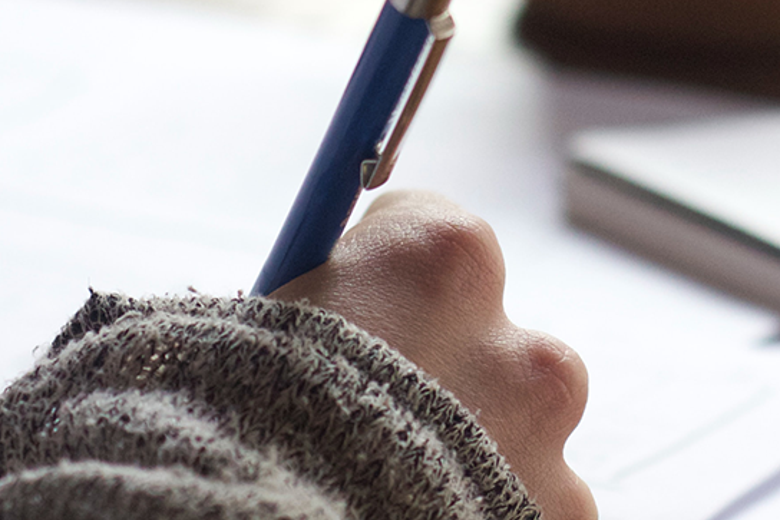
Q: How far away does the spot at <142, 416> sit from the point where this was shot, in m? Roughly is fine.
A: 0.28 m.
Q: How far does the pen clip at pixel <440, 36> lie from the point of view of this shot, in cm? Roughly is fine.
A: 32 cm.
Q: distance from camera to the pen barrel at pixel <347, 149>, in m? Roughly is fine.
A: 0.33 m.
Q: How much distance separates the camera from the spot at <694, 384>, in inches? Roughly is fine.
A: 18 in.
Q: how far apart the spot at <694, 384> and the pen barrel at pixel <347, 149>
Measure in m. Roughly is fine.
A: 0.16 m.
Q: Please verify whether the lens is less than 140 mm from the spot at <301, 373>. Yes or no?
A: No.
